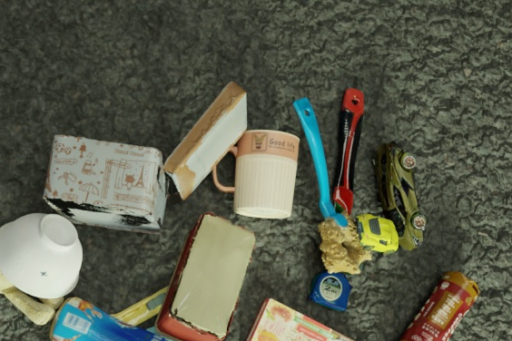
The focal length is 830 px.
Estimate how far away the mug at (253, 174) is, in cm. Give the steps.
Edge pixels: (255, 129), (255, 218)
Real size: about 12.0 cm
Size in pixels = 218 - 129 = 89 px
Distance from the camera = focal length * real size / size in pixels = 830 * 12.0 / 89 = 111.9 cm
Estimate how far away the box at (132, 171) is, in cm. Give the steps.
Edge pixels: (42, 194), (244, 131)
Real size: about 25.8 cm
Size in pixels = sqrt((244 - 42)^2 + (194 - 131)^2) = 212 px
Distance from the camera = focal length * real size / size in pixels = 830 * 25.8 / 212 = 101.0 cm
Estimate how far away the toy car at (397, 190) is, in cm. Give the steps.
Edge pixels: (389, 142), (409, 250)
Real size: about 15.7 cm
Size in pixels = sqrt((409 - 389)^2 + (250 - 142)^2) = 110 px
Distance from the camera = focal length * real size / size in pixels = 830 * 15.7 / 110 = 118.5 cm
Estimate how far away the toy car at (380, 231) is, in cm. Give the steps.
Edge pixels: (358, 233), (397, 233)
Real size: about 5.5 cm
Size in pixels = 397 - 358 = 39 px
Distance from the camera = focal length * real size / size in pixels = 830 * 5.5 / 39 = 117.1 cm
